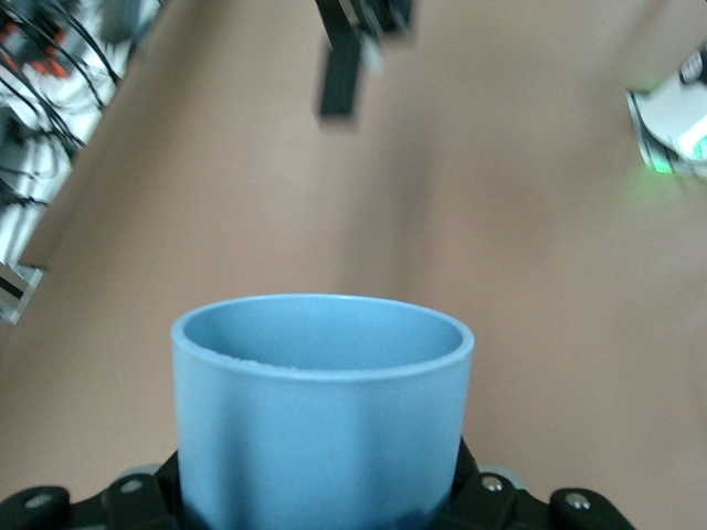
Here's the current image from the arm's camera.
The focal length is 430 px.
### Is it the cup located at (319,409) or the table located at (529,221) that's farther from the camera?
the table

### Tell me the distance between the camera and the spot at pixel (278,507).
3.4 inches

### Give me the depth of the spot at pixel (315,171).
26.3 inches

